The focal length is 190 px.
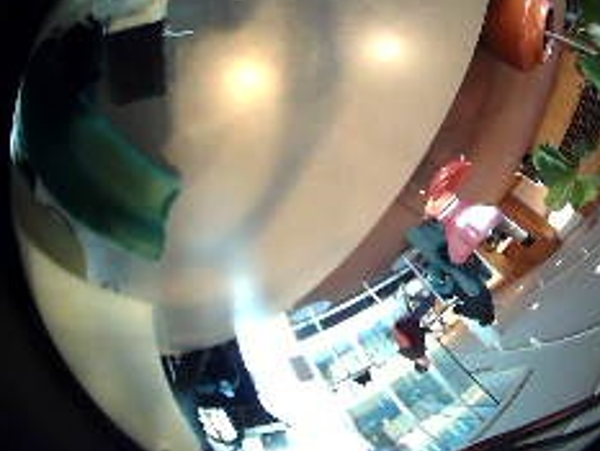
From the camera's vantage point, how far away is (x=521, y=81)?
79.0 cm

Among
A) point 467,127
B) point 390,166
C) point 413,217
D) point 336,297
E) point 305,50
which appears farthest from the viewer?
point 336,297

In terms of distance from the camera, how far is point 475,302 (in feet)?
5.305

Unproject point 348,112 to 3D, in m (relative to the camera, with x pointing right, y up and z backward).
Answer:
(0.021, 0.053, -0.079)

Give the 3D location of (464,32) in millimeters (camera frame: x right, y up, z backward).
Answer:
(95, 115, -47)

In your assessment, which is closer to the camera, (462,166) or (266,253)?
(266,253)

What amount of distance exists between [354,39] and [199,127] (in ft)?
0.239

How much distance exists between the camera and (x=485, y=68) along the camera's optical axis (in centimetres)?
68.2

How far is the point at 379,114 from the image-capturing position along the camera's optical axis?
0.084 m

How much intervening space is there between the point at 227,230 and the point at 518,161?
552.4cm

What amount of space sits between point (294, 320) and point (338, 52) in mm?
3280

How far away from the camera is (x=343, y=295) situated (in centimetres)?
284.2

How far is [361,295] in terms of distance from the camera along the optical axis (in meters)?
3.095

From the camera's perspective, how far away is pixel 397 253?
2536mm

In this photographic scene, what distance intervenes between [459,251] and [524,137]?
12.363 feet

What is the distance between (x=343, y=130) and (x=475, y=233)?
52.65 inches

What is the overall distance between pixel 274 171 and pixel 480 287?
2.556 meters

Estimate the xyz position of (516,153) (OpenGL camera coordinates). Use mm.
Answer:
(4150, 1118, -2020)

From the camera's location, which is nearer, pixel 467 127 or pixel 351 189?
pixel 351 189

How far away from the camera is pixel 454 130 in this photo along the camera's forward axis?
109.8cm

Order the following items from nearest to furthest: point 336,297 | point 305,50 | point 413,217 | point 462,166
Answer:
point 305,50 → point 462,166 → point 413,217 → point 336,297

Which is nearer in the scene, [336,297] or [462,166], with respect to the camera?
[462,166]

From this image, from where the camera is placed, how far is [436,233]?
203.2 centimetres
